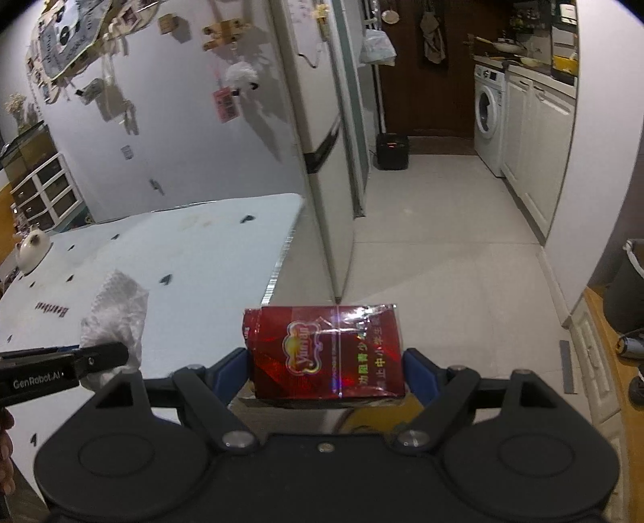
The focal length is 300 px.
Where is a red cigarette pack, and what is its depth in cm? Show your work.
Position in the image: (326, 354)
Endpoints: (249, 356), (402, 355)
Span in the image = sqrt((402 - 249)^2 + (356 - 355)^2) = 153 px
True span ≈ 6.7 cm
Depth = focal length * true span / span in the image = 300 * 6.7 / 153 = 13.1 cm
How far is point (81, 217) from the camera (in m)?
1.07
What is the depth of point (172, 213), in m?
0.66
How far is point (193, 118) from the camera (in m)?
0.77
